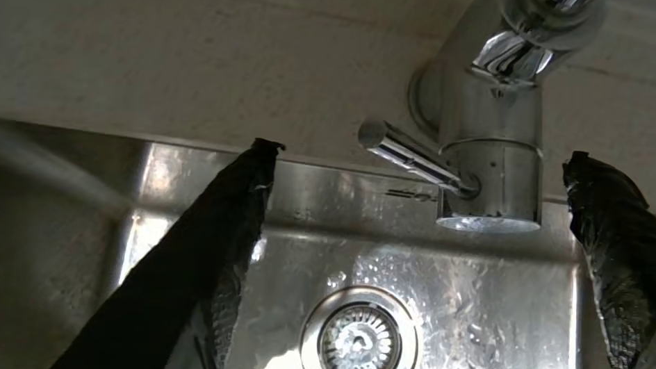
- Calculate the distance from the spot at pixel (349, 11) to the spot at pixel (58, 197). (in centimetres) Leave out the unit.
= 21.4
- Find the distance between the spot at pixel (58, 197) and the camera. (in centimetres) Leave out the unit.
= 30.1
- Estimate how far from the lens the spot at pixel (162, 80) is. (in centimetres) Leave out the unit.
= 25.0
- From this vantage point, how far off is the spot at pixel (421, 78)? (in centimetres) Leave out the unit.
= 25.1
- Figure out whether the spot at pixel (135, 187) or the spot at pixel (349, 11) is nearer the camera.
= spot at pixel (349, 11)
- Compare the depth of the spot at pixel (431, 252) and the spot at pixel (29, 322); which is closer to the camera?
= spot at pixel (29, 322)
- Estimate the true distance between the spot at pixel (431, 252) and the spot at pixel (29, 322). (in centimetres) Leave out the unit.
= 32.2
